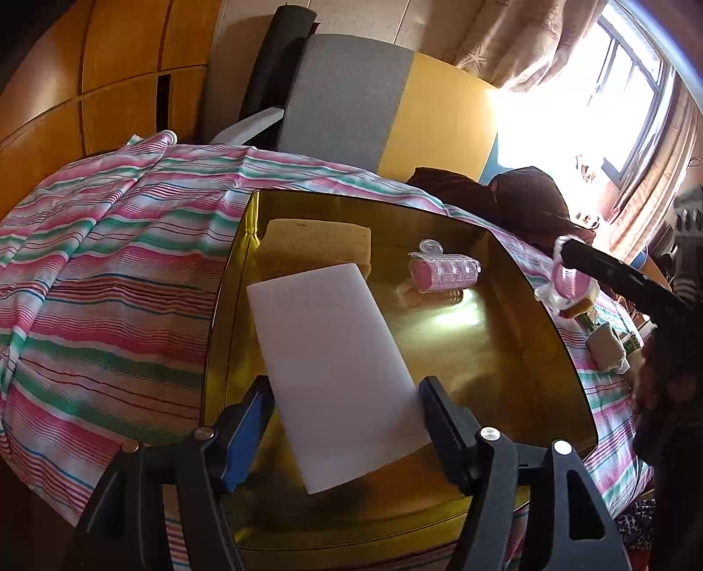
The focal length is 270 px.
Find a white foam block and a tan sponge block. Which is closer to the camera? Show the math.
White foam block: at (347, 401), depth: about 10.2 cm
Tan sponge block: at (294, 246), depth: about 17.9 cm
Depths: 10.2 < 17.9
Closer to the camera: white foam block
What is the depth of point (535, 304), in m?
0.225
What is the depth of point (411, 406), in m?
0.103
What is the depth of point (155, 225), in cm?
22.5
